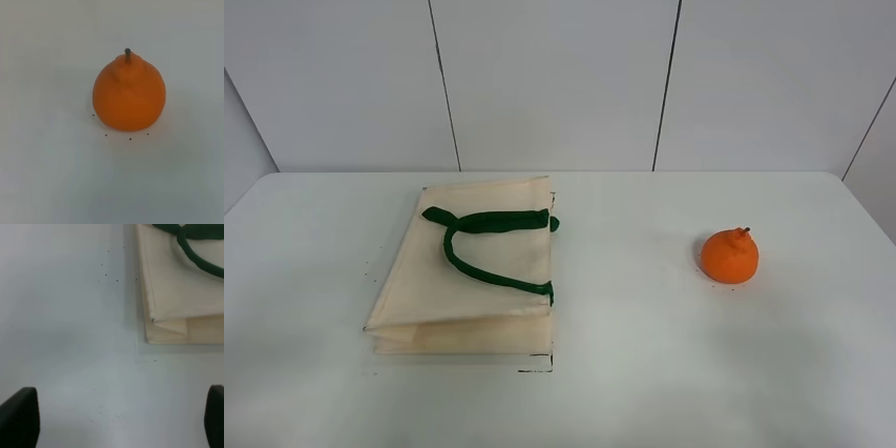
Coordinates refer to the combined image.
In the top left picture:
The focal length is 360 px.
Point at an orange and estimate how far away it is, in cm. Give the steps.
Location: (129, 92)
Opposite edges: (108, 125), (150, 64)
Apparent span = sqrt((150 - 108)^2 + (125 - 64)^2) = 74 px
Physical span: about 9.5 cm
Depth = focal length * physical span / apparent span = 360 * 9.5 / 74 = 46.2 cm
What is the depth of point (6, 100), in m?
0.535
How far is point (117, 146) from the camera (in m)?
0.472
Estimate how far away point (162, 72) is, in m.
0.569
